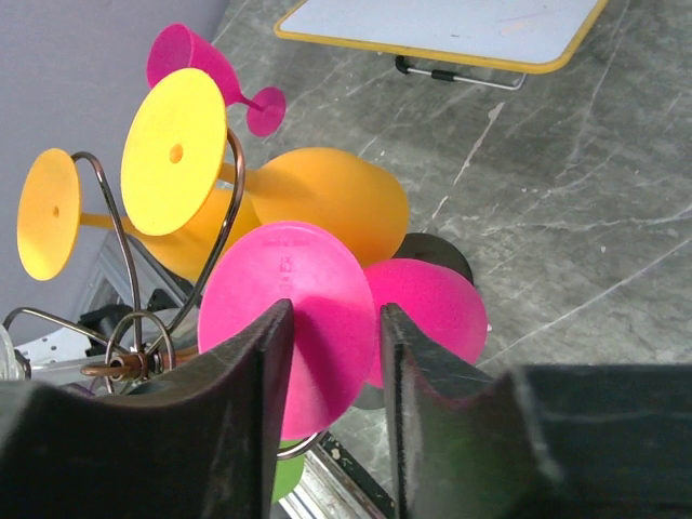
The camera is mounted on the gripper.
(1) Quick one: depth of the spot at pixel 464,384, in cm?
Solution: around 7.6 centimeters
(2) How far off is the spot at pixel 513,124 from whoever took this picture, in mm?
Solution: around 445 millimeters
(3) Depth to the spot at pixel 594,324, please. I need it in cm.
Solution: around 39.1 centimeters
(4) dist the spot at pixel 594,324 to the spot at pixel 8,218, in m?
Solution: around 0.824 meters
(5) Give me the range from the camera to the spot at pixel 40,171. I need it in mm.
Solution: around 252 millimeters
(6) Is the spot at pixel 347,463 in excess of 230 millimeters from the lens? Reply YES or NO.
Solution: YES
